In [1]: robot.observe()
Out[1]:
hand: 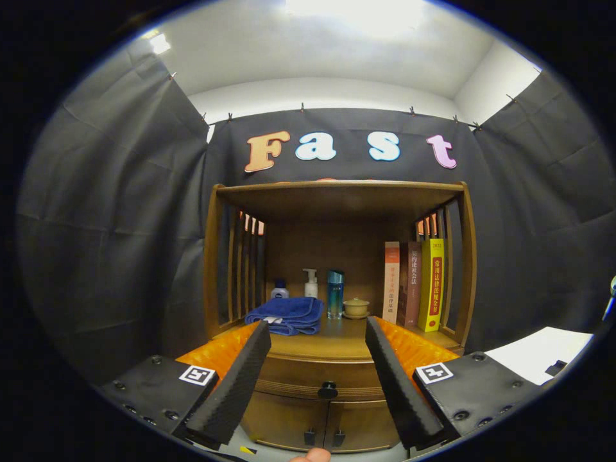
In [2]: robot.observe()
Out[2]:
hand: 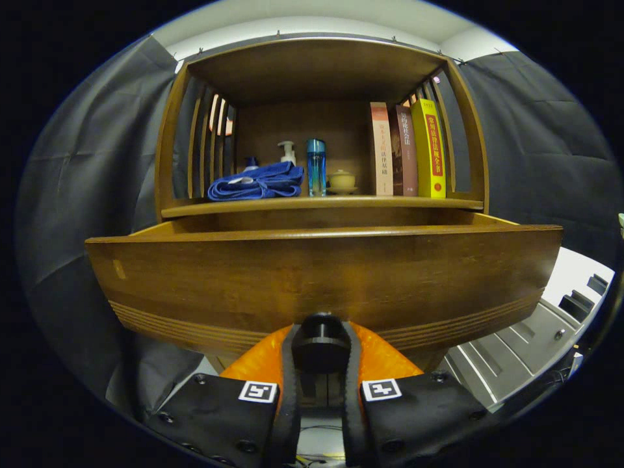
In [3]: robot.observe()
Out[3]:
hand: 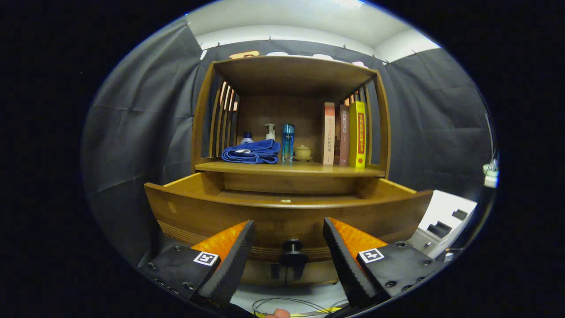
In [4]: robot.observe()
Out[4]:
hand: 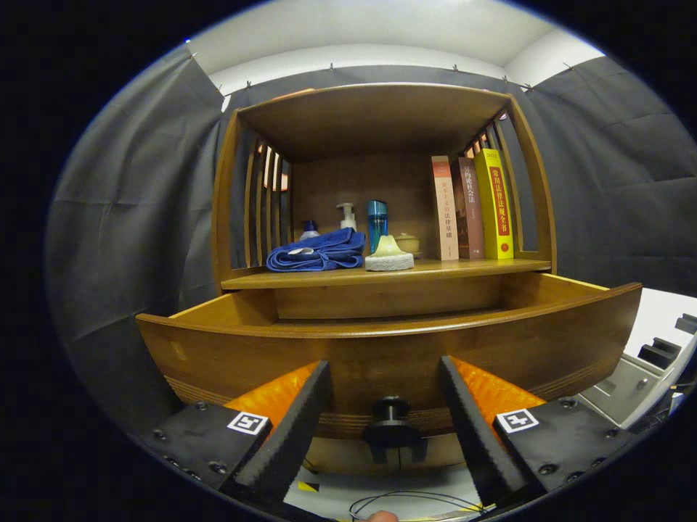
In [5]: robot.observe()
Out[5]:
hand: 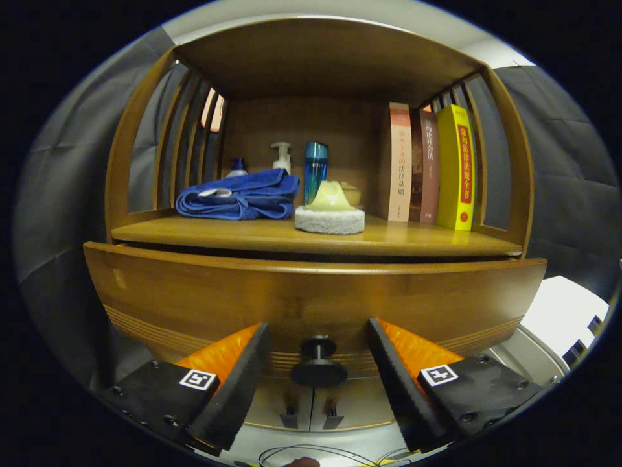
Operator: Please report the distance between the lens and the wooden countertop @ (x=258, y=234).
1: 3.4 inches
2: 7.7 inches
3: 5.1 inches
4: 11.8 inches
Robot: 2
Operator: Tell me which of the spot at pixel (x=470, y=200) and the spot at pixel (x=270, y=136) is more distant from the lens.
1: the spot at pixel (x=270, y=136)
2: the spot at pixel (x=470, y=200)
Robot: 1
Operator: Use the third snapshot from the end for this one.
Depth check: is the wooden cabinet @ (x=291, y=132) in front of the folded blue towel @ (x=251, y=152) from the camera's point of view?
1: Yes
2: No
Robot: 2
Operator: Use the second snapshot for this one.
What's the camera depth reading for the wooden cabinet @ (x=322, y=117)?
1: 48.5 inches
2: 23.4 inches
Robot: 2
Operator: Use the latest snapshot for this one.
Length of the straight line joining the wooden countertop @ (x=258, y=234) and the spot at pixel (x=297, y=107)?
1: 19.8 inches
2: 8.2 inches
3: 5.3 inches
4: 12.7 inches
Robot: 1
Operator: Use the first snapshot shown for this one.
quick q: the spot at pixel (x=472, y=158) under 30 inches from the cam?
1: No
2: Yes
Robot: 1
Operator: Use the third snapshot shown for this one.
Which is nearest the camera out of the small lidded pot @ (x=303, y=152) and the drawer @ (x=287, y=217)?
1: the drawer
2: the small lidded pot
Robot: 1
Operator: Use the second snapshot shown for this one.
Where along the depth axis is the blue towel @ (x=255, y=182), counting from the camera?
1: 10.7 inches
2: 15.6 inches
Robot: 2
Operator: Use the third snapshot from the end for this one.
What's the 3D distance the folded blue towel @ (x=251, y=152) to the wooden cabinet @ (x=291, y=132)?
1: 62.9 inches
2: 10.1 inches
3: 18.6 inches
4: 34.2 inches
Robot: 2
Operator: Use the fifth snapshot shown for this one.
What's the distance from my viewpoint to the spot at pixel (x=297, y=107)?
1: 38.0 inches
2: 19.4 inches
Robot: 2
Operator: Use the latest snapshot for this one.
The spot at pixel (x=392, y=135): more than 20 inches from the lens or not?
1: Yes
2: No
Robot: 2
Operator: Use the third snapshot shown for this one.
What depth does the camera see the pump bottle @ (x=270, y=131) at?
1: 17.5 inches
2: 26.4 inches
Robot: 2
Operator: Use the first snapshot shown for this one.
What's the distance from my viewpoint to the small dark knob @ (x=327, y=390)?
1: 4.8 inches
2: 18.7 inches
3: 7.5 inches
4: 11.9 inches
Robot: 4
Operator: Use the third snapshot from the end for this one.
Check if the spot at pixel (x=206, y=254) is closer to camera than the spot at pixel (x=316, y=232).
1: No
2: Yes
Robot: 2
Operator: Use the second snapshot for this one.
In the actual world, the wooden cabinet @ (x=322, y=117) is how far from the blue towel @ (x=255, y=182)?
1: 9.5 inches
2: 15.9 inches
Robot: 2
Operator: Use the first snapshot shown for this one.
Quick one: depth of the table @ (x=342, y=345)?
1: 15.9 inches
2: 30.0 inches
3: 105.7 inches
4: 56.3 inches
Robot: 1
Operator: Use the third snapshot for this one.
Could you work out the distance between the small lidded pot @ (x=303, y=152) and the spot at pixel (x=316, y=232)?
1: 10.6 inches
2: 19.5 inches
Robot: 2
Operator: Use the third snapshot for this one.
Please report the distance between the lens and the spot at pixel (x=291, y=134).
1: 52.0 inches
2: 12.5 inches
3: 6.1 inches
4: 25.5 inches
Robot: 4
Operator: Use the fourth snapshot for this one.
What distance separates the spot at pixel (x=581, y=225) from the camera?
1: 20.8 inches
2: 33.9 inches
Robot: 2
